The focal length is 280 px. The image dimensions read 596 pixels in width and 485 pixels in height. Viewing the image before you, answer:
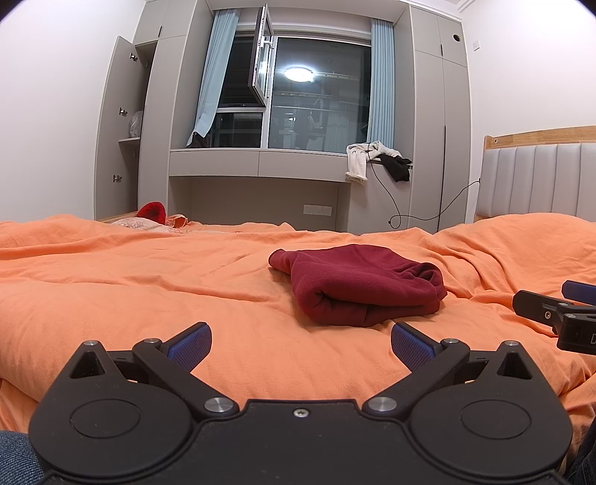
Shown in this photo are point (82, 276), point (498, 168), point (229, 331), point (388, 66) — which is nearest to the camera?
point (229, 331)

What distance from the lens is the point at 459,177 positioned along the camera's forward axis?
1.960m

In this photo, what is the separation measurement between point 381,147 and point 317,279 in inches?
80.24

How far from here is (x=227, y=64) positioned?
204.5 cm

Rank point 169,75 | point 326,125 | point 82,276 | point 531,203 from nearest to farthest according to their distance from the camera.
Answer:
point 82,276 → point 531,203 → point 169,75 → point 326,125

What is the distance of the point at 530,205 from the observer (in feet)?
3.520

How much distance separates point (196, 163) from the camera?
188.5cm

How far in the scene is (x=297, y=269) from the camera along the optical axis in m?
0.367

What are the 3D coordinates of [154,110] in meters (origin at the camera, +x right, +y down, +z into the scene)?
(-1.201, -1.185, 1.736)

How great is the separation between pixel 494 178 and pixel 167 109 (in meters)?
2.341

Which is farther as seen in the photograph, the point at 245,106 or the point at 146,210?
the point at 245,106

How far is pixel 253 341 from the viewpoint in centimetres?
26.3

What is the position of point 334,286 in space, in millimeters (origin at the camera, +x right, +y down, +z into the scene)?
(32, 28, 322)

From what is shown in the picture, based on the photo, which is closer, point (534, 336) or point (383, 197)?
point (534, 336)

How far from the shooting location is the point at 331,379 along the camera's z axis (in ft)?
0.714

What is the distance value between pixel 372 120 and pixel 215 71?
150.5 cm

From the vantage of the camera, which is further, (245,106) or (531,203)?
(245,106)

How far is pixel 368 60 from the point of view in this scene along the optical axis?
243.1 cm

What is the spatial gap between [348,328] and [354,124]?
279.9cm

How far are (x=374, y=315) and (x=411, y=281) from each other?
0.084m

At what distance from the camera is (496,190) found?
134.8 cm

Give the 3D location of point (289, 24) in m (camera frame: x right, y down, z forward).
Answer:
(-0.168, -2.381, 2.059)

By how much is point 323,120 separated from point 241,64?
1.043 metres
